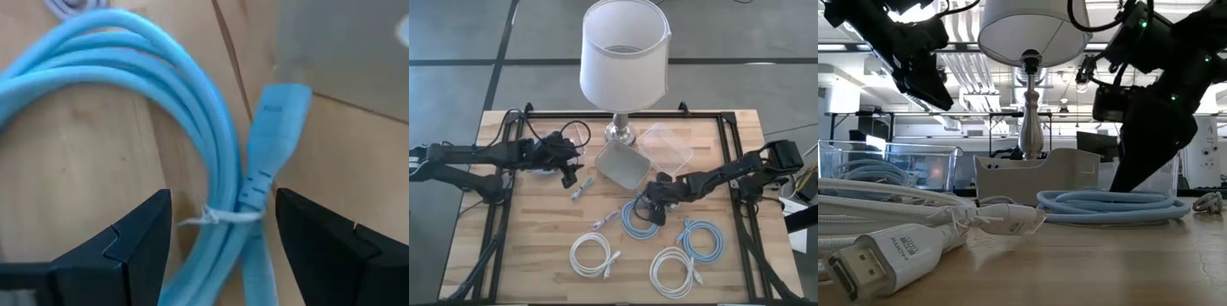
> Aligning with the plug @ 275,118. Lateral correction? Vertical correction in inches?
right by 0.6 inches, up by 1.3 inches
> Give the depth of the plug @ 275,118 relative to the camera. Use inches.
4.0 inches
